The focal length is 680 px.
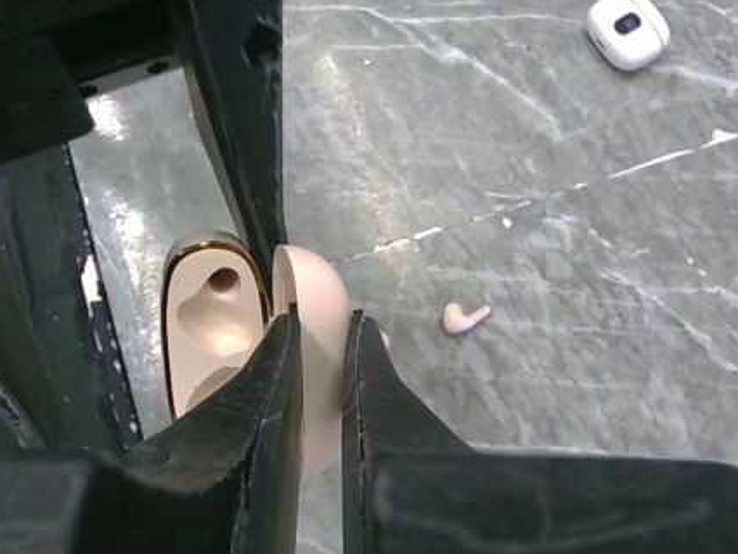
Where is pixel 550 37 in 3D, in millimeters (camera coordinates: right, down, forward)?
(125, -166, 466)

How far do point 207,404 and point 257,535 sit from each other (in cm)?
3.6

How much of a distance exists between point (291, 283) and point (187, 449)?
2.67 inches

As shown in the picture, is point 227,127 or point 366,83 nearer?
point 227,127

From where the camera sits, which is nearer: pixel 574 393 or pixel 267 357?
pixel 267 357

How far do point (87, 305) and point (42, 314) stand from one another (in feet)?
0.09

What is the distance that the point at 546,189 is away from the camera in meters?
0.45

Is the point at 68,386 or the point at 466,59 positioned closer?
the point at 68,386

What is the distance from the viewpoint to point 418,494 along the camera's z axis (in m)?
0.03

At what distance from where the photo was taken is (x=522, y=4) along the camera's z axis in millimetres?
469

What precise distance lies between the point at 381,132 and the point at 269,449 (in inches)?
15.13

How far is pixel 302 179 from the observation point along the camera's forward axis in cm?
43.8

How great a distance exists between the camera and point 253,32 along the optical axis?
12.9cm

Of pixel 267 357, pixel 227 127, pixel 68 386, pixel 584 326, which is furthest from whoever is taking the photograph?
pixel 584 326

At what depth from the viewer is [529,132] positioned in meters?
0.45

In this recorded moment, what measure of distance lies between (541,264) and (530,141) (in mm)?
83

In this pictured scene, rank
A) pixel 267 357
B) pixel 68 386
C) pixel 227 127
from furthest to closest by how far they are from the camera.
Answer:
1. pixel 68 386
2. pixel 227 127
3. pixel 267 357

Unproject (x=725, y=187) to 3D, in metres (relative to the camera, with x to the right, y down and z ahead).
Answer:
(0.236, -0.060, 0.455)

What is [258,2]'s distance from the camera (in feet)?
0.41

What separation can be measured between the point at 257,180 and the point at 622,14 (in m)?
0.39

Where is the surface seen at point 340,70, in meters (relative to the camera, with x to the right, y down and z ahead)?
(-0.020, -0.139, 0.453)

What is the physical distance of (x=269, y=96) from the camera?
138 millimetres

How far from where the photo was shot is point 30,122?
166 millimetres
